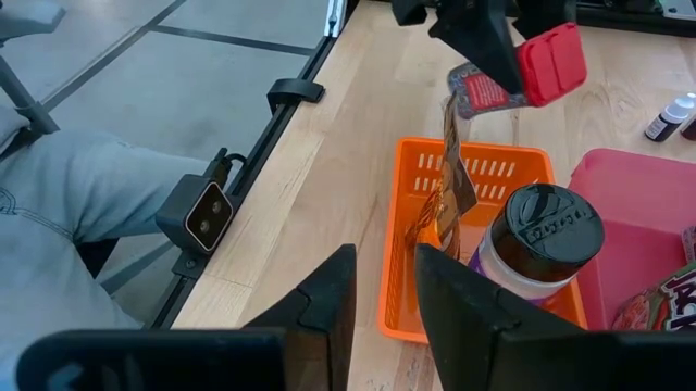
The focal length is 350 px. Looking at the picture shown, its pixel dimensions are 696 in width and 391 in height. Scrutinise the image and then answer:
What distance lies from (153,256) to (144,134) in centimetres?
73.6

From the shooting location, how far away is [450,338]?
0.251 feet

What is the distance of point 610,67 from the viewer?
41.0cm

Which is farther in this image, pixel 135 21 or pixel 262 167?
pixel 135 21

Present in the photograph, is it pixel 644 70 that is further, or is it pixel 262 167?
pixel 644 70

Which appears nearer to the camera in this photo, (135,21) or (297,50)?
(297,50)

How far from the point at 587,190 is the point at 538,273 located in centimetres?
14.9

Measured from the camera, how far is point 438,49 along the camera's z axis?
0.441m

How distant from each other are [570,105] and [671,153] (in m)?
0.100

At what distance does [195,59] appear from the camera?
1.938 meters

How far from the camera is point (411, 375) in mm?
229

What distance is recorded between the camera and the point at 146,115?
5.476 ft

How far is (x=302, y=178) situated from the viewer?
32.7 centimetres

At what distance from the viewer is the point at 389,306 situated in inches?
8.50

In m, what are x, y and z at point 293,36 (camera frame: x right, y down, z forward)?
(-0.341, -0.948, 2.048)

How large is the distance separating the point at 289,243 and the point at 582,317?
203mm

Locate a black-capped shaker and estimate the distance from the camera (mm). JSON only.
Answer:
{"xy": [539, 244], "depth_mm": 149}

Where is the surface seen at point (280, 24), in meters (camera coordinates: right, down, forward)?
(-0.435, -1.060, 2.127)
